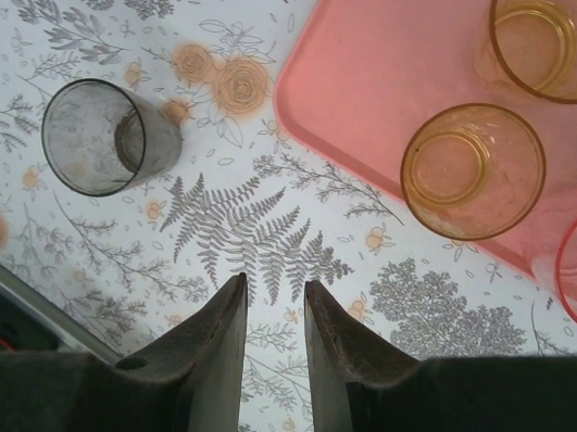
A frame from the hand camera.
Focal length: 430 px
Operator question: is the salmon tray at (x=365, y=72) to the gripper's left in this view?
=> No
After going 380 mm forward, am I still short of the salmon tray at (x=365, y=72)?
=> No
